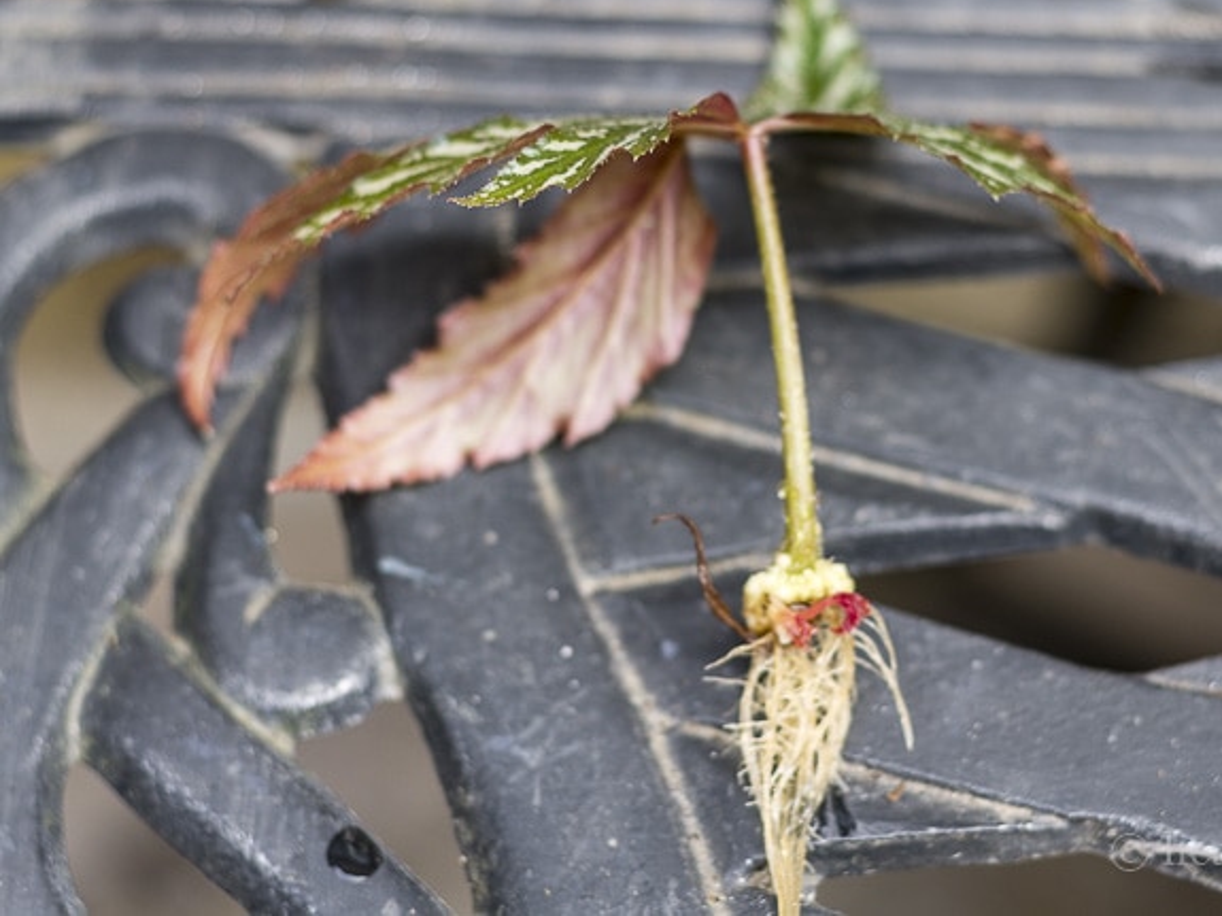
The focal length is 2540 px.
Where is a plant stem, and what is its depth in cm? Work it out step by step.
Position in the image: (785, 362)
Edge pixels: (755, 124), (810, 566)
Size in pixels = sqrt((810 - 755)**2 + (566 - 124)**2) = 445 px
Physical size ~ 4.9 cm
Distance from the camera = focal length * physical size / size in pixels = 2540 * 4.9 / 445 = 28.0 cm
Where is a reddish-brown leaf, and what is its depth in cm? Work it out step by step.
Position in the image: (540, 338)
Edge pixels: (277, 487), (702, 207)
Size in pixels = sqrt((702 - 277)**2 + (487 - 207)**2) = 509 px
Physical size ~ 6.0 cm
Distance from the camera = focal length * physical size / size in pixels = 2540 * 6.0 / 509 = 29.9 cm
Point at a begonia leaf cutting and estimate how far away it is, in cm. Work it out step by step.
Position in the image: (587, 253)
Edge pixels: (188, 398), (1029, 134)
Size in pixels = sqrt((1029 - 188)**2 + (398 - 134)**2) = 881 px
Physical size ~ 10.3 cm
Distance from the camera = focal length * physical size / size in pixels = 2540 * 10.3 / 881 = 29.7 cm
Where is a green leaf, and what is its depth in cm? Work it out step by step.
Position in the image: (392, 183)
Edge pixels: (188, 324), (719, 94)
Size in pixels = sqrt((719 - 188)**2 + (324 - 94)**2) = 579 px
Physical size ~ 6.4 cm
Distance from the camera = focal length * physical size / size in pixels = 2540 * 6.4 / 579 = 28.1 cm
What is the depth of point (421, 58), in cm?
35.4
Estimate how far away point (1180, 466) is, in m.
0.31
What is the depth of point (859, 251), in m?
0.34
